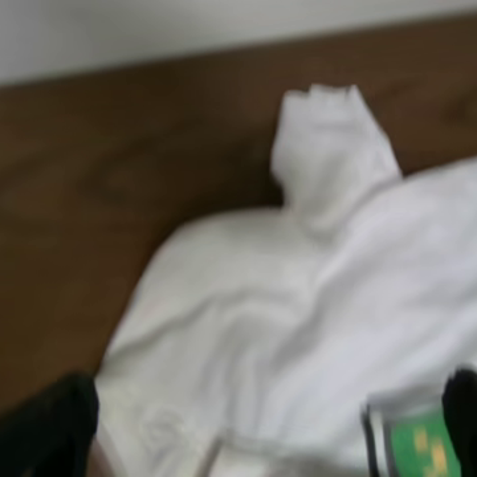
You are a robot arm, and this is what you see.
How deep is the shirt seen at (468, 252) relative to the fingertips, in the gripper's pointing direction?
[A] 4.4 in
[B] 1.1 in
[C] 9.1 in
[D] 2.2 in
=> C
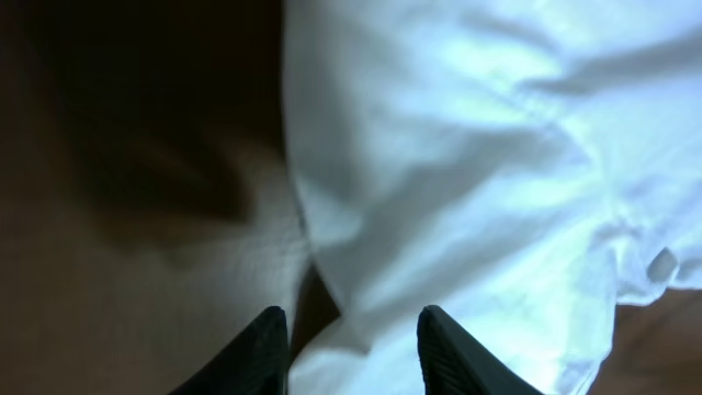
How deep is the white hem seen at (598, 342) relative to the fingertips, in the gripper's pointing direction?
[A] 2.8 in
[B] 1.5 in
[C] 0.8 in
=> A
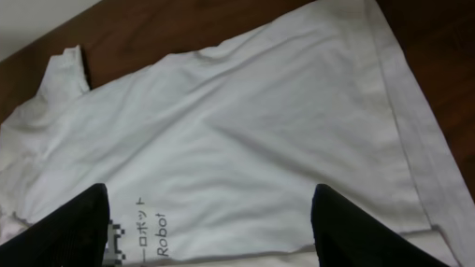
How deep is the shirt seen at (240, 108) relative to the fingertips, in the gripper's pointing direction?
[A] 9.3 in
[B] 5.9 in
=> A
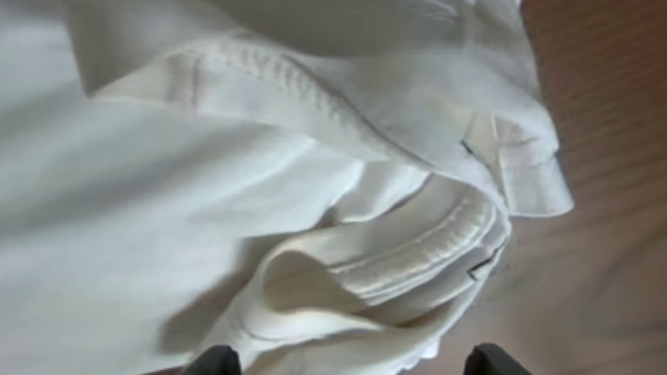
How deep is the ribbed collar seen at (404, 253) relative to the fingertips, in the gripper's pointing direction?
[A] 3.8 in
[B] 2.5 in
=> B
